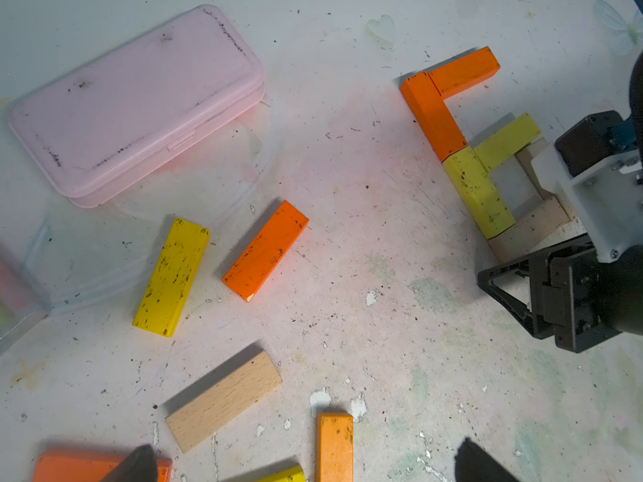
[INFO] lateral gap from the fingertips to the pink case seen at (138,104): Left by 14 centimeters.
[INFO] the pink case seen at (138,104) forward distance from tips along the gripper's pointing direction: 22 centimeters.
